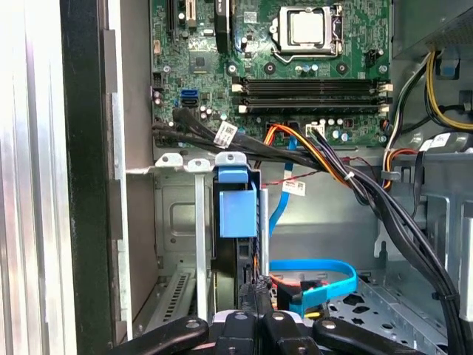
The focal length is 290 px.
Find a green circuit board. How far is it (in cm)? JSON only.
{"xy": [188, 62], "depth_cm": 29.5}
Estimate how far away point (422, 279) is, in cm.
26.0
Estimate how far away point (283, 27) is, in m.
0.29
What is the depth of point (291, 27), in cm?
29.2
